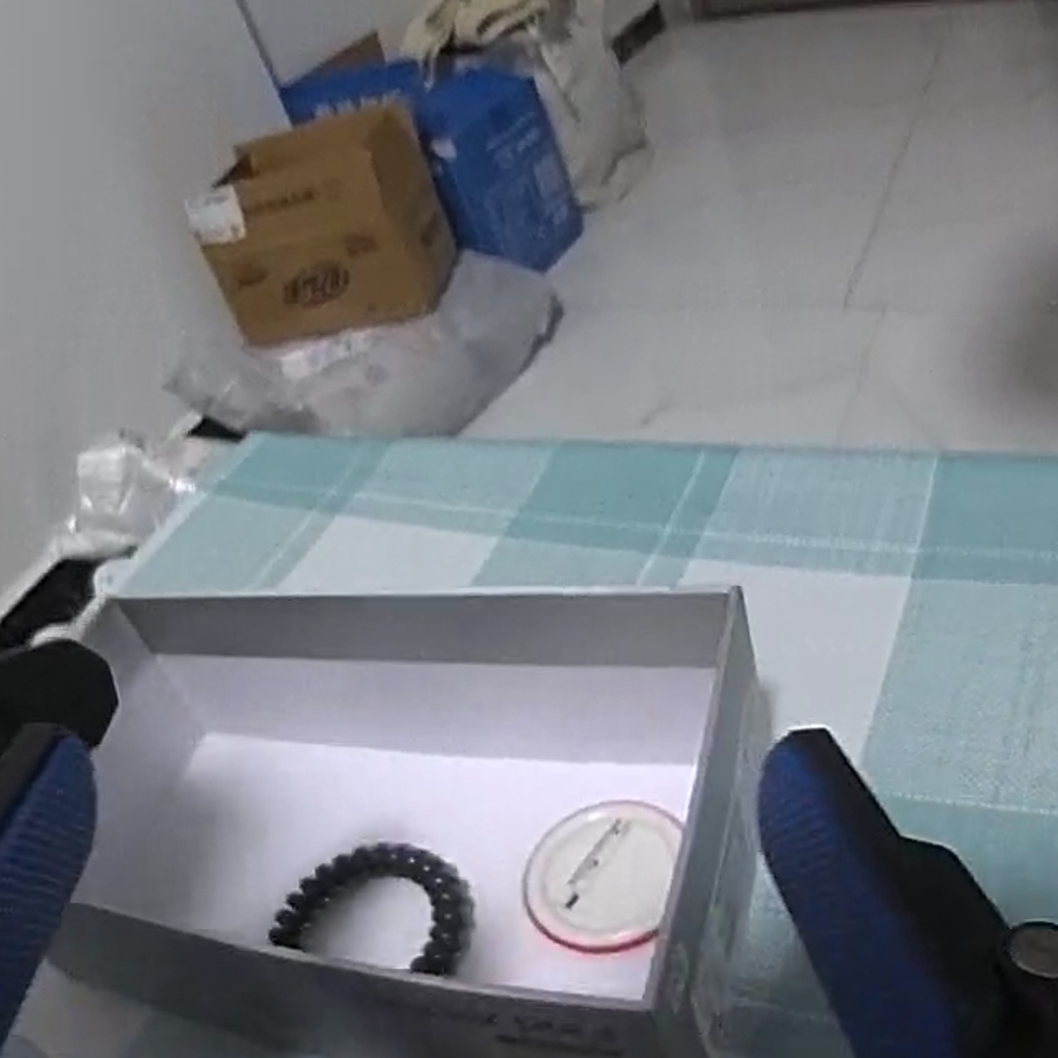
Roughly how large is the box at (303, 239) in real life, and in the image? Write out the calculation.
Real size ≈ 28.2 cm
Edge pixels: (214, 269), (435, 195)
Size in pixels = sqrt((435 - 214)^2 + (269 - 195)^2) = 233 px
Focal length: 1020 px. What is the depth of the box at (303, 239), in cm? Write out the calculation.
Distance from the camera = focal length * real size / size in pixels = 1020 * 28.2 / 233 = 123.5 cm
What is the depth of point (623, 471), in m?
0.35
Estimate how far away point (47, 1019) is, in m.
0.24
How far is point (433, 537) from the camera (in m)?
0.36
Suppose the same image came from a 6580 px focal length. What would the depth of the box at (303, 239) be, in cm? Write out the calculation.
Distance from the camera = focal length * real size / size in pixels = 6580 * 28.2 / 233 = 796.4 cm
